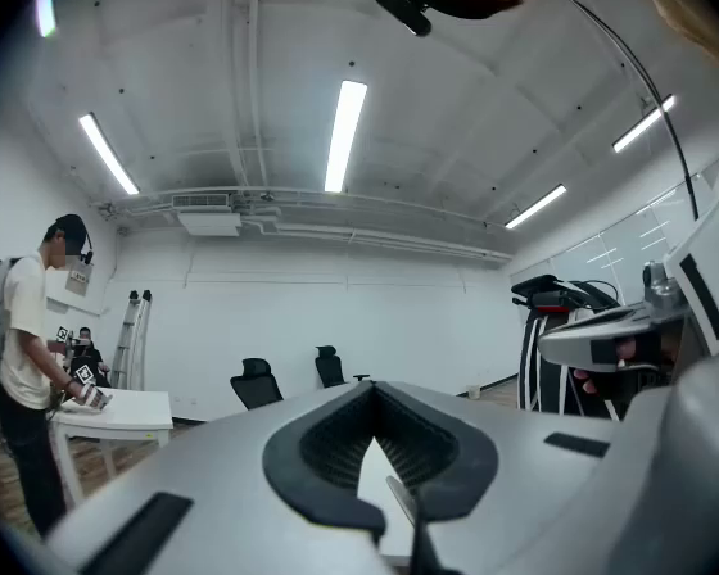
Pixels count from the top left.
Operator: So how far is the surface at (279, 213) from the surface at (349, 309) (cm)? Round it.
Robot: 172cm
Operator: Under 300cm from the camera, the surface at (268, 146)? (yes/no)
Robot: Yes
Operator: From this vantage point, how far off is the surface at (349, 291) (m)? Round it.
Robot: 2.99m
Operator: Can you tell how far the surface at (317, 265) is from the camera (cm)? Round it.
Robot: 300cm
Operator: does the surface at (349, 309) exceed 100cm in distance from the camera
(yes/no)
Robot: Yes
